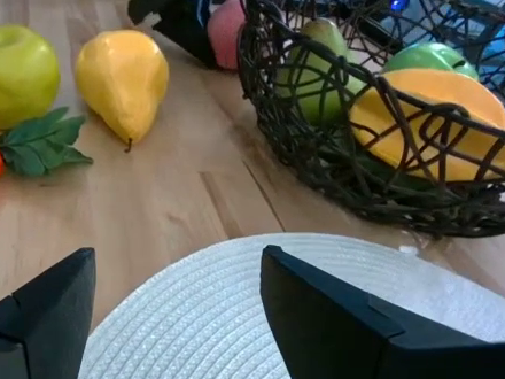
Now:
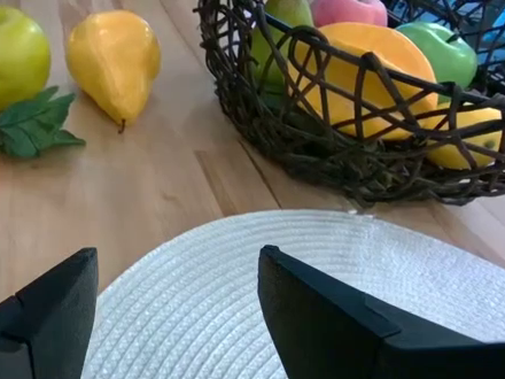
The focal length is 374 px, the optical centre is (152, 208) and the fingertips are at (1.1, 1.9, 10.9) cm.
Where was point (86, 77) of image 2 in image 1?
[94, 95]
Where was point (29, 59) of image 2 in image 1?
[39, 77]
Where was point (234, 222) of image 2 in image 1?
[239, 244]
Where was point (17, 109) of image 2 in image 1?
[27, 128]
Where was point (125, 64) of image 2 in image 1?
[133, 85]
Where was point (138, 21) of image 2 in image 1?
[147, 42]
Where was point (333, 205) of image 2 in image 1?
[339, 229]
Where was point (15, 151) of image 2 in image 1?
[24, 169]
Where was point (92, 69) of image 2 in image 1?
[100, 88]
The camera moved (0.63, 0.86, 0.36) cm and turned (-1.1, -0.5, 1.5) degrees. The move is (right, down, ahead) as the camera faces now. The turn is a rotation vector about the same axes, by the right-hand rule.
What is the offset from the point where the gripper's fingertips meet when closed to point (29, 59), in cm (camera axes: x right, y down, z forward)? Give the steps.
Same point in image 1: (39, 77)
Lens distortion: small, but the shift is too small to rely on once the turn is undone
Depth ≈ 26.3 cm
Right of the camera = (x - centre x) × depth / focal length = (29 - 152) × 26.3 / 374 = -8.6 cm
Down from the camera = (y - centre y) × depth / focal length = (59 - 208) × 26.3 / 374 = -10.5 cm
Offset = (right, down, depth) - fingertips = (-8.6, -10.5, 26.3) - (1.1, 1.9, 10.9) = (-9.7, -12.4, 15.4) cm
Would closing now pinch that exact spot? no
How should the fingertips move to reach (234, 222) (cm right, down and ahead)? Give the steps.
Same point in image 1: (239, 244)
Lens distortion: small
With the camera's turn undone = (239, 244) rotated by (1.1, 0.5, -1.5) degrees = (243, 235)
Disparity in y = 235 - 222 = 13 px
Pixels from centre = 235 - 208 = 27 px
Depth = (focal length × move down - pixels from centre × move ahead) / disparity = (374 × 0.86 - 27 × 0.36) / 13 = (321.64 - 9.72) / 13 = 311.92 / 13 = 24.0 cm
Right of the camera = (x - centre x) × depth / focal length = (234 - 152) × 24.0 / 374 = 5.3 cm
Down from the camera = (y - centre y) × depth / focal length = (222 - 208) × 24.0 / 374 = 0.9 cm
Offset = (right, down, depth) - fingertips = (5.3, 0.9, 24.0) - (1.1, 1.9, 10.9) = (4.2, -1.0, 13.1) cm
Would closing now pinch that exact spot? no
